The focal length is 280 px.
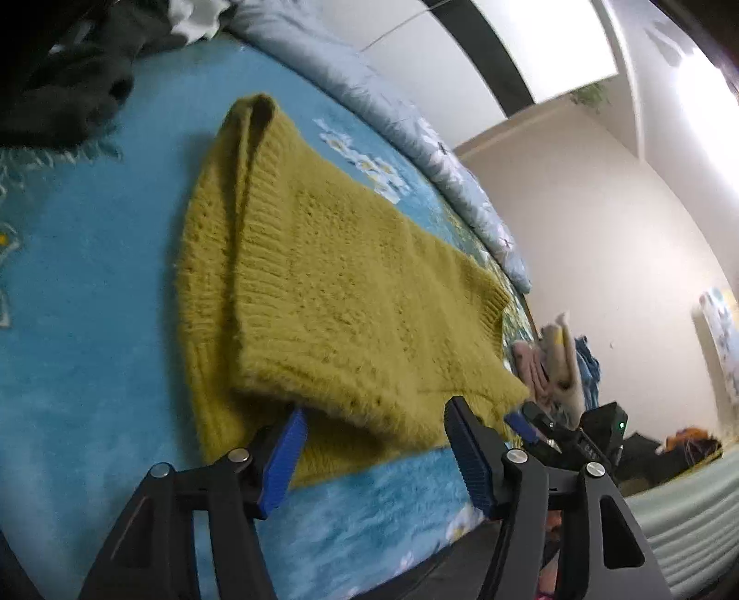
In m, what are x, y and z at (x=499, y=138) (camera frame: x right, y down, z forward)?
(1.644, -2.420, 2.835)

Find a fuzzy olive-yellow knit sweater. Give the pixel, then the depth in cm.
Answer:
(333, 286), 17.2 cm

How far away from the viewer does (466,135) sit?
66.50 inches

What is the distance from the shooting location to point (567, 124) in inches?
84.57

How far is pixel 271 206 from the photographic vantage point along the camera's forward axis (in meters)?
0.148

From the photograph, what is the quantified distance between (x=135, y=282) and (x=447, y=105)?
210.1 centimetres

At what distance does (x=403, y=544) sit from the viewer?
0.508 ft

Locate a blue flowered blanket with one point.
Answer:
(83, 332)

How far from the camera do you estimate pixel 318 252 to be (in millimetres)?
174

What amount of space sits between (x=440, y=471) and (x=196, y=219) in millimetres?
256

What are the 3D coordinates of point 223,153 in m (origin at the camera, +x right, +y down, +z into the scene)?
(-0.095, -0.108, 0.137)

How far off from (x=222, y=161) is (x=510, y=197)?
3216 mm

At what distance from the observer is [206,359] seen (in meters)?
0.108

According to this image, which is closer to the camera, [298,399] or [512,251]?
[298,399]

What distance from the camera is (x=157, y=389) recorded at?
0.092 m

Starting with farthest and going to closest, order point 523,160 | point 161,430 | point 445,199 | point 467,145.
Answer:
point 467,145
point 523,160
point 445,199
point 161,430

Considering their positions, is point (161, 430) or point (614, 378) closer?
point (161, 430)

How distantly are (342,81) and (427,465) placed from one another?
0.625 m

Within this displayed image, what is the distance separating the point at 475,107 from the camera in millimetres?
1464
